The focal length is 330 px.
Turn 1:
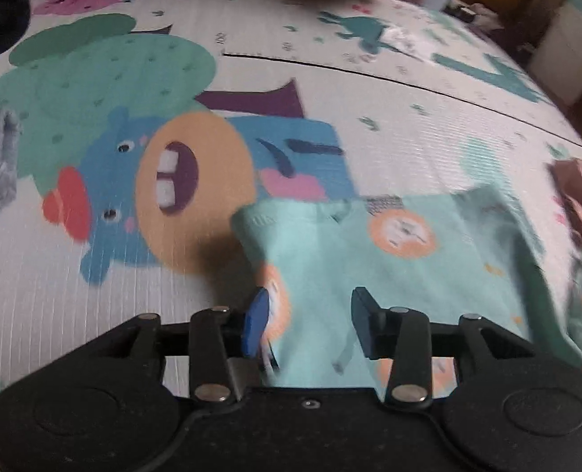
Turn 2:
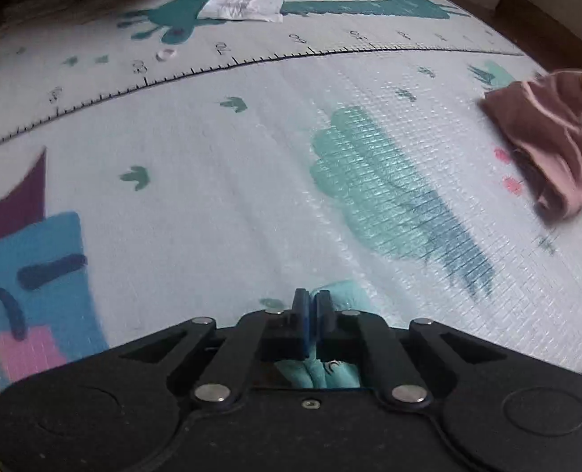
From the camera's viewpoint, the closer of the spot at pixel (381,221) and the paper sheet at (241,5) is the spot at pixel (381,221).
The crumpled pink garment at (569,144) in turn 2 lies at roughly 28 centimeters from the camera.
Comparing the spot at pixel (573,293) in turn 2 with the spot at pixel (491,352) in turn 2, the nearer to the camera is the spot at pixel (491,352) in turn 2.
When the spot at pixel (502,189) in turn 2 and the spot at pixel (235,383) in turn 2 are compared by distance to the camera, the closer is the spot at pixel (235,383) in turn 2.
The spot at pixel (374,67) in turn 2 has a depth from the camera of 36 centimeters.
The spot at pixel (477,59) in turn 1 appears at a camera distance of 71 centimeters.
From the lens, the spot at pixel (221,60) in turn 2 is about 33 centimeters away.
